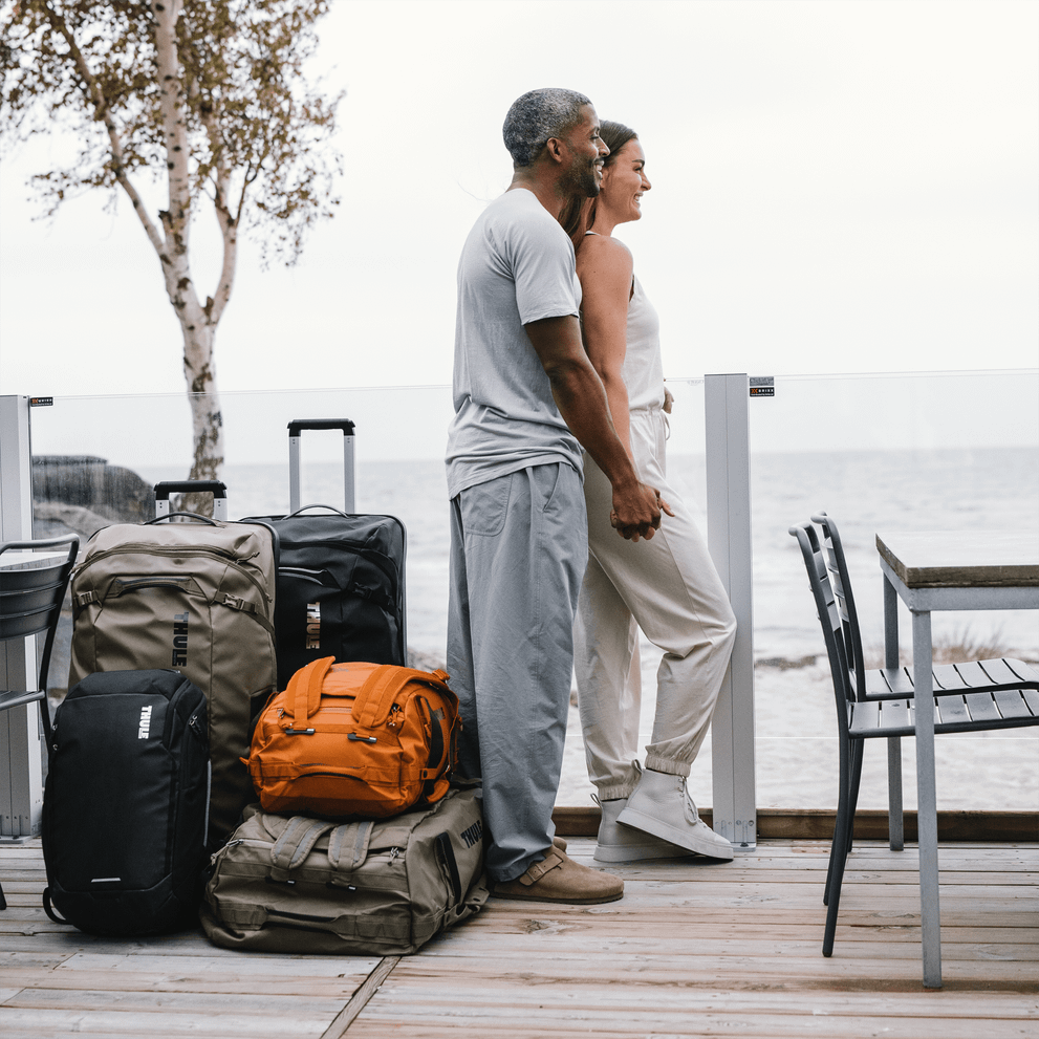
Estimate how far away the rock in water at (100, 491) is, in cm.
310.0
